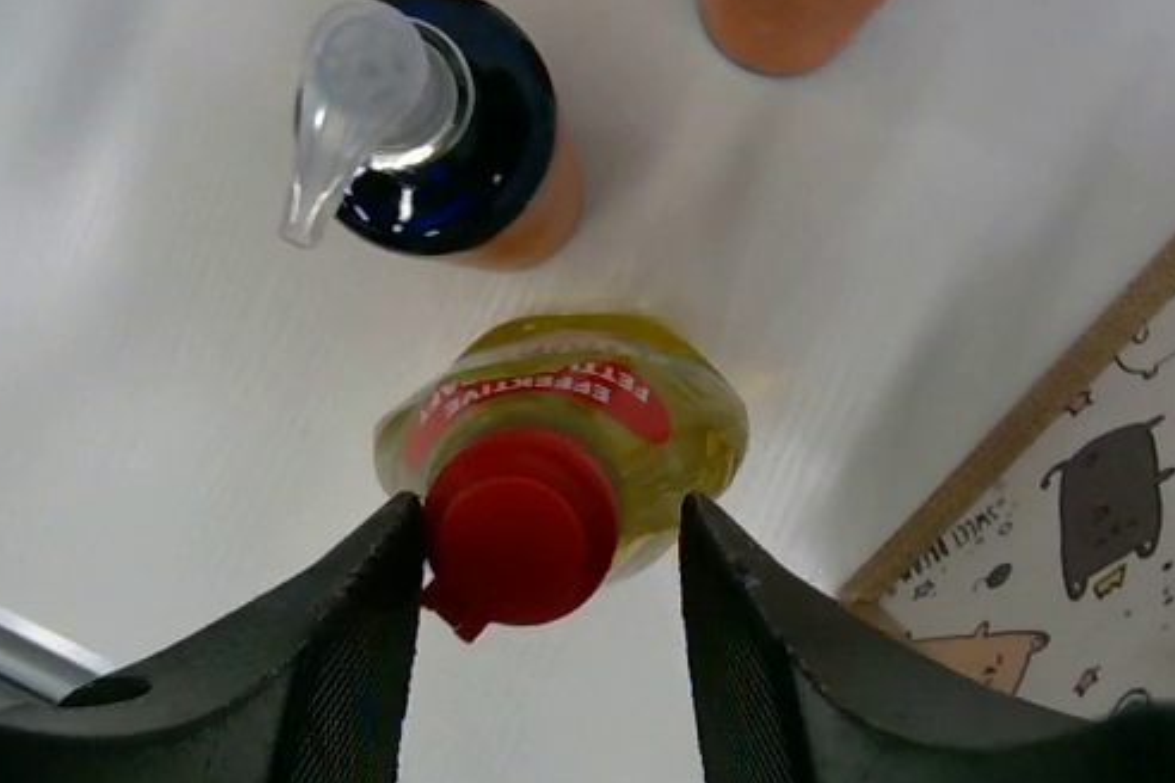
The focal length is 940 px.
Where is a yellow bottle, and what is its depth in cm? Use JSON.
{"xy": [555, 449], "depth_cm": 13.9}
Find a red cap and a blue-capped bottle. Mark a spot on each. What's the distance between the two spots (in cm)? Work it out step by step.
Red cap: at (521, 509), depth ~ 13.3 cm
Blue-capped bottle: at (433, 144), depth ~ 16.8 cm
Gap in the image plane ~ 6.3 cm
Depth gap = 16.8 - 13.3 = 3.5 cm
Straight-line distance = sqrt(gap in the image plane**2 + depth gap**2) = sqrt(6.3**2 + 3.5**2) = 7.2 cm
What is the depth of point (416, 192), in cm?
18.1
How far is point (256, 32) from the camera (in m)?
0.33
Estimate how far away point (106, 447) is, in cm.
34.3
